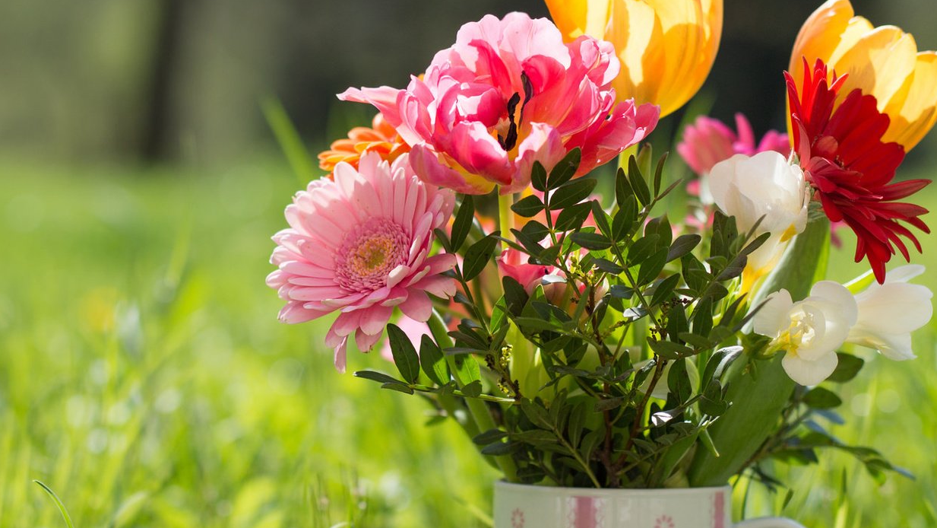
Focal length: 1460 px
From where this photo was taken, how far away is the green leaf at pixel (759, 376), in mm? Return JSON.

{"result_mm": 530}

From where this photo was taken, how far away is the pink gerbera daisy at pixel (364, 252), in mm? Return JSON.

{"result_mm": 507}

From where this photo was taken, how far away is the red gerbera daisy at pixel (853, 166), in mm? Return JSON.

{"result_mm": 496}

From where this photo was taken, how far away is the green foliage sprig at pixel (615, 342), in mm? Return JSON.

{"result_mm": 557}

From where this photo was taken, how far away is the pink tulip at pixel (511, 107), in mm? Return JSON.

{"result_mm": 512}

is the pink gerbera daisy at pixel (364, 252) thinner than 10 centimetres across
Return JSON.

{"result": true}

